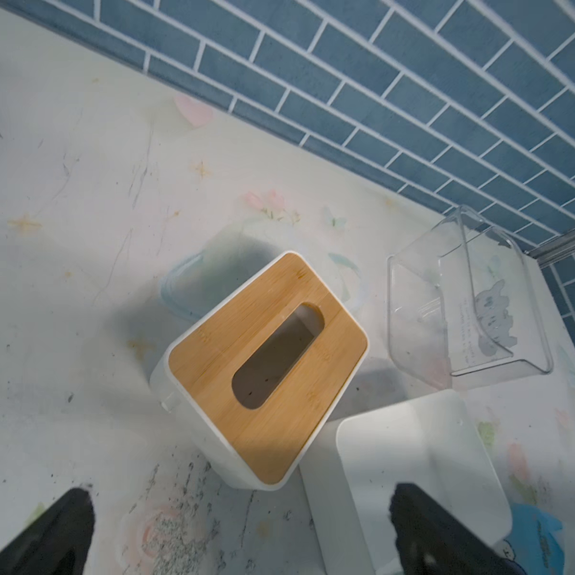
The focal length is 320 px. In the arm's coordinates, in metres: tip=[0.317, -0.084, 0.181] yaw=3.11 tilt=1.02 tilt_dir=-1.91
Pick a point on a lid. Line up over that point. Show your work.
Lid: at (241, 354)
Going straight down, the gripper lands at: (138, 488)
Offset right in the picture ≈ 0.054 m
Offset up in the picture ≈ 0.084 m
Picture right, in the arm's axes = (cos(yaw), sin(yaw)) = (cos(3.11), sin(3.11)) = (-1.000, 0.032)
Picture up, in the arm's axes = (-sin(yaw), cos(yaw)) = (-0.032, -1.000)
Move = offset right × picture right + offset up × picture up = 0.054 × (-1.000, 0.032) + 0.084 × (-0.032, -1.000) = (-0.057, -0.082) m
New position = tip + move = (0.317, -0.084) + (-0.057, -0.082) = (0.260, -0.166) m
Length of the move = √((-0.057)² + (-0.082)²) = 0.100 m
Already lined up (within 0.02 m)? 0.100 ≥ 0.02, so no
